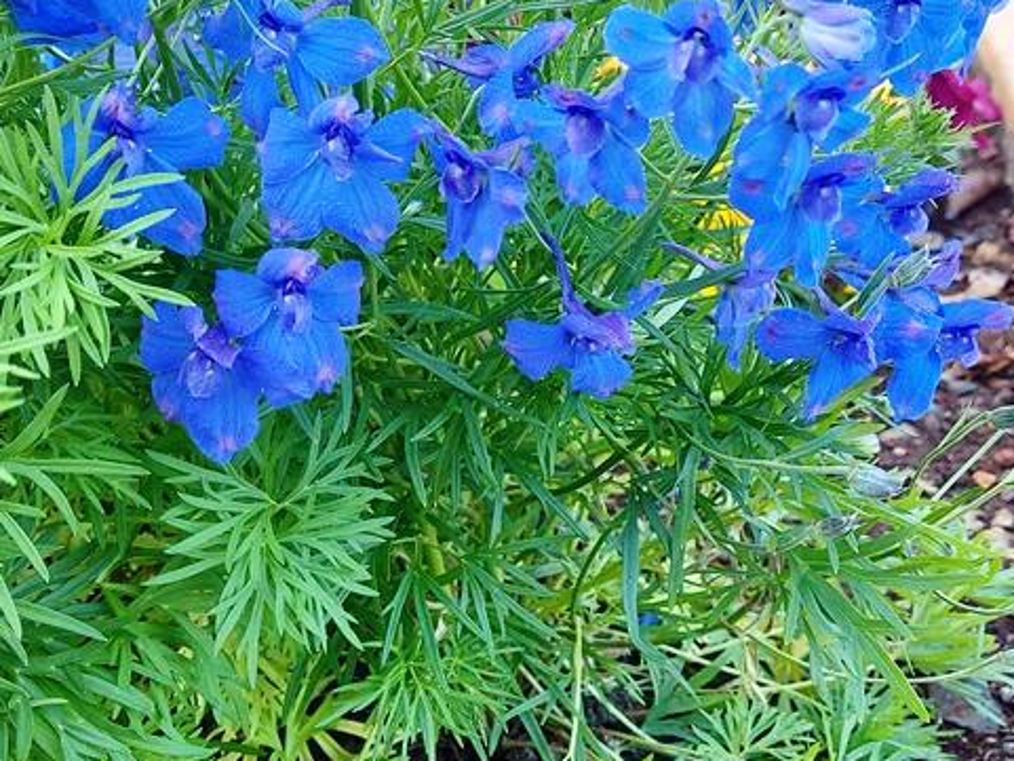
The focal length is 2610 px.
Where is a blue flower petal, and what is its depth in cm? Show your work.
Position in the image: (224, 416)
Endpoints: (203, 452), (245, 372)
Size in pixels = sqrt((245 - 203)^2 + (452 - 372)^2) = 90 px
True size: about 2.0 cm
Distance from the camera = focal length * true size / size in pixels = 2610 * 2.0 / 90 = 58.0 cm
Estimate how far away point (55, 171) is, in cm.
57.0
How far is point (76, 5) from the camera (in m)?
0.57
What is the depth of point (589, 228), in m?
0.65
